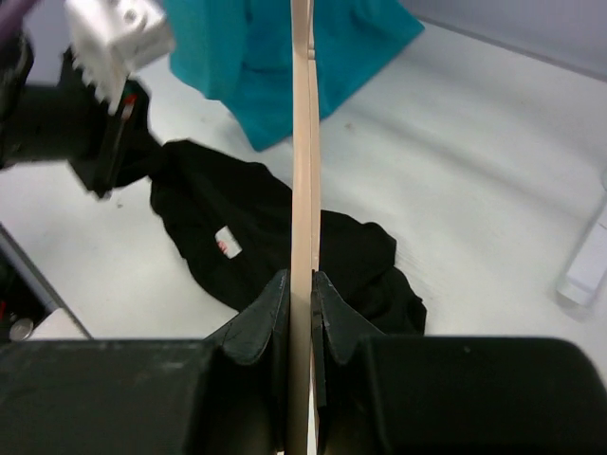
estimated depth of pixel 408,127 (centimeters):
53.5
estimated depth of pixel 173,179 (centimeters):
42.0
estimated depth of pixel 139,255 (centimeters):
50.3
estimated depth of pixel 248,257 (centimeters):
41.1
